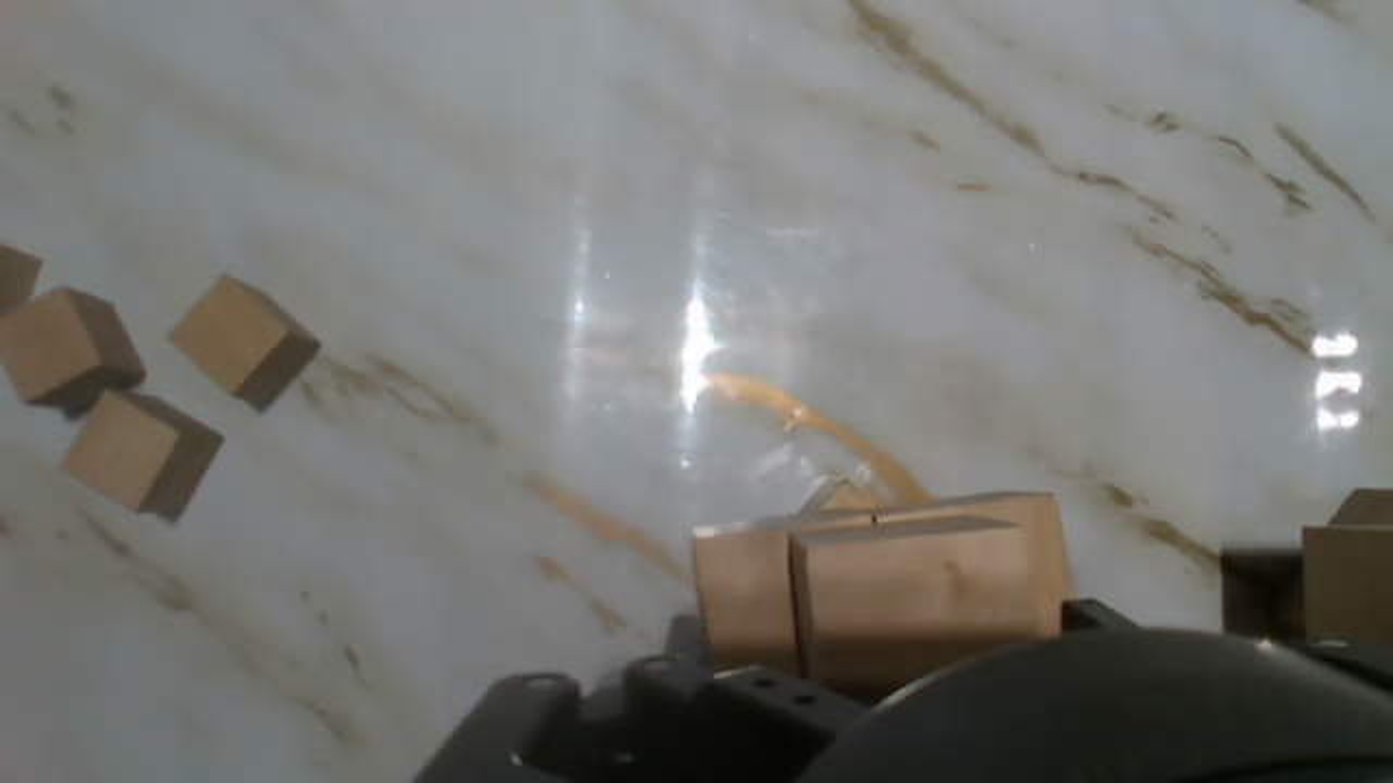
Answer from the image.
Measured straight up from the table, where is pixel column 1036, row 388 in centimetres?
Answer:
0.0
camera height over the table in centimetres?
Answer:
36.0
